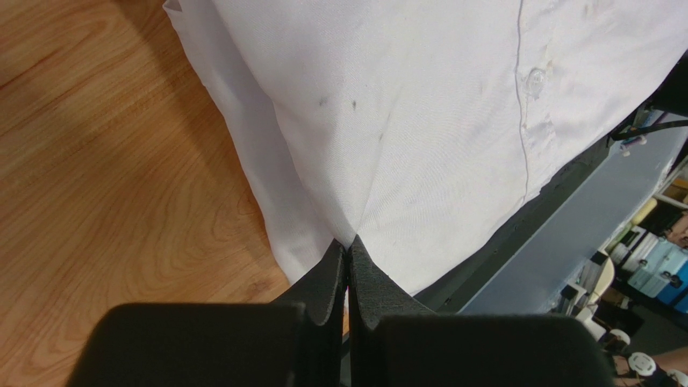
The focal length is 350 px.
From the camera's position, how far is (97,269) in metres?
0.139

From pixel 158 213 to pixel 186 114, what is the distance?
43 mm

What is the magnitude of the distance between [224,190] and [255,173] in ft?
0.055

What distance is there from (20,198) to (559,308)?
90.7 cm

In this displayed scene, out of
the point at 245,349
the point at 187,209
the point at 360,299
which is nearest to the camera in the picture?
the point at 245,349

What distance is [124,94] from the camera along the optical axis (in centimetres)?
11.5

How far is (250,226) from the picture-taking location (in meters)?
0.174

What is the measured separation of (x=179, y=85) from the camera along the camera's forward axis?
0.124 metres

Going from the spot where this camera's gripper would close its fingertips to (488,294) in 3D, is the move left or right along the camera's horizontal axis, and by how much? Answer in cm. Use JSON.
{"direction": "right", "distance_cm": 18.0}

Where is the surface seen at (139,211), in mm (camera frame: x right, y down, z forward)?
(-83, 6, 138)

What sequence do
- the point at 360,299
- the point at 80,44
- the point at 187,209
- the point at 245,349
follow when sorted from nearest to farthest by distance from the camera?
the point at 245,349, the point at 360,299, the point at 80,44, the point at 187,209

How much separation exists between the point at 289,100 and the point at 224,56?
2.6cm

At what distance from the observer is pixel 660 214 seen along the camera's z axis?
354.6cm

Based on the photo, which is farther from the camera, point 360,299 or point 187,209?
point 187,209

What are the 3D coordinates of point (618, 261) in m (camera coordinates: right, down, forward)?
(2.710, 0.649, 3.463)

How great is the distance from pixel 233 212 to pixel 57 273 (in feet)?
0.225

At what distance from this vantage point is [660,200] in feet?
11.917

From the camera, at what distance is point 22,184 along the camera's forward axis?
0.111m

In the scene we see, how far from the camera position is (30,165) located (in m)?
0.110

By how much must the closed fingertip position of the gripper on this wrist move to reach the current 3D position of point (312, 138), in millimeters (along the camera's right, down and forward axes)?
(-13, -41, -20)

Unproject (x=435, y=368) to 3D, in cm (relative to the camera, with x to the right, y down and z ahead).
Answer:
(0.7, 1.5, 3.0)

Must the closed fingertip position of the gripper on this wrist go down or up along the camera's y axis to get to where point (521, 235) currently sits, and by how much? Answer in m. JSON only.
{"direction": "down", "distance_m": 0.027}

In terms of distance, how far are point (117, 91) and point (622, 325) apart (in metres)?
4.975

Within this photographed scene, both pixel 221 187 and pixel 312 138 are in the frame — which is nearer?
pixel 312 138

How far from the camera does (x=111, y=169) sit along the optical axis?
124 millimetres

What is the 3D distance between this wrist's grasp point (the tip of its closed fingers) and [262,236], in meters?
0.055

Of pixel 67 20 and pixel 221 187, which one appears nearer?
pixel 67 20
